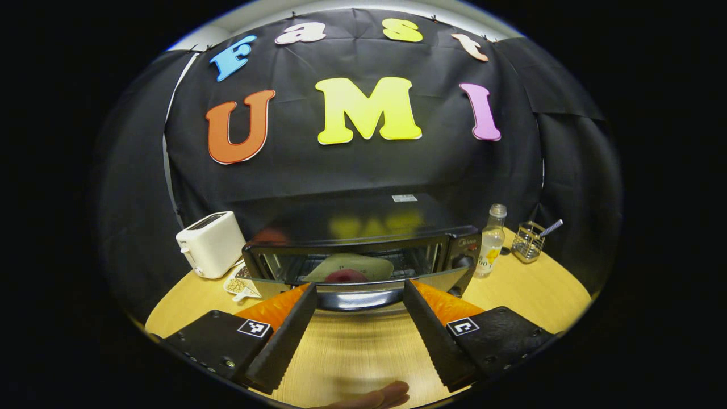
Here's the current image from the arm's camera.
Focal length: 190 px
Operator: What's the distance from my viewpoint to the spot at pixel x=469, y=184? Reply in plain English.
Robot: About 22.6 in.
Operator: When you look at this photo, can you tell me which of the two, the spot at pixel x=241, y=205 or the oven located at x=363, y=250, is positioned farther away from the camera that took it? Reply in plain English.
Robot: the spot at pixel x=241, y=205
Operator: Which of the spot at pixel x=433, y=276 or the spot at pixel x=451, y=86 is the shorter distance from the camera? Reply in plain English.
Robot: I'd say the spot at pixel x=433, y=276.
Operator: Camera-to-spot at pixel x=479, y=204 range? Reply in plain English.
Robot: It's roughly 23.4 in from the lens.
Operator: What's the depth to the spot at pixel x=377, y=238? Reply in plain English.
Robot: 8.1 in.
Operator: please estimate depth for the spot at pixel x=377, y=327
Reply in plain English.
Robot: Roughly 9.8 in from the viewpoint.
